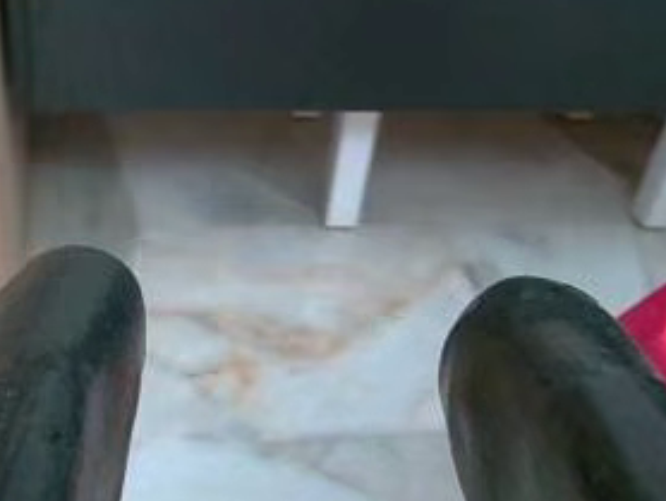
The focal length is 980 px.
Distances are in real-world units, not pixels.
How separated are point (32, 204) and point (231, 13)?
0.35 metres

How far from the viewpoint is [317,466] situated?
897mm

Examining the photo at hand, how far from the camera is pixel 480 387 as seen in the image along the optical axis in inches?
3.85

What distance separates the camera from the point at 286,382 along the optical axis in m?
0.97

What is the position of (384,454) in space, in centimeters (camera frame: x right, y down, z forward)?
(4.5, 19.1, 92.1)

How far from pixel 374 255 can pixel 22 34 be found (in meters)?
0.49

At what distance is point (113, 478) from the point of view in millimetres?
89

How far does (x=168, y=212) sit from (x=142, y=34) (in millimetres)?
330

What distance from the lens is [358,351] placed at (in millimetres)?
1020

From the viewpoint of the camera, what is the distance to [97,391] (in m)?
0.08

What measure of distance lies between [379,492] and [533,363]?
0.83 metres

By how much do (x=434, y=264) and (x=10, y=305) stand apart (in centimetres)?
107.1

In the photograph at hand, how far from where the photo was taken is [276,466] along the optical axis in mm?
888

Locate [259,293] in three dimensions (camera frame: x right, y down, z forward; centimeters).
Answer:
(-8.3, 4.8, 106.4)

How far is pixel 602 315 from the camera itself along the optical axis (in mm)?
95

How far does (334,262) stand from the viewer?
112.4 centimetres

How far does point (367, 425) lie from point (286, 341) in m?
0.13

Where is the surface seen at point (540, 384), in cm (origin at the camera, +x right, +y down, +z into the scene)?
(1.7, 1.1, 8.5)
